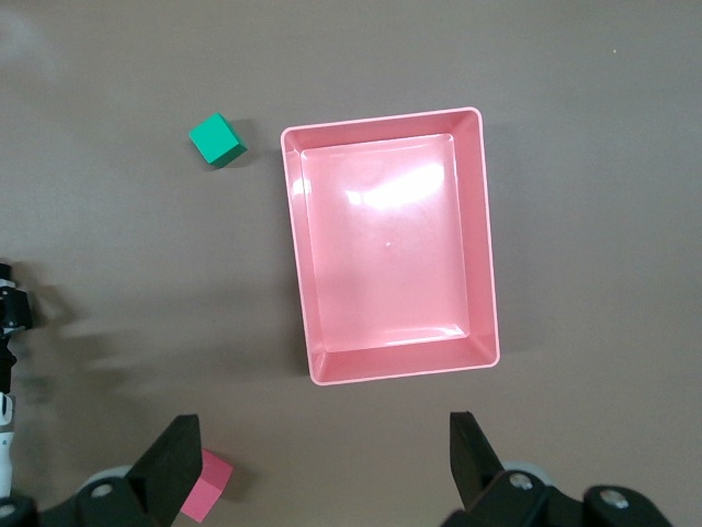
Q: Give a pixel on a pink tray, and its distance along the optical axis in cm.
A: 487,242, 53.0cm
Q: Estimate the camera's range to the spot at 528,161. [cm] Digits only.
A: 59.2
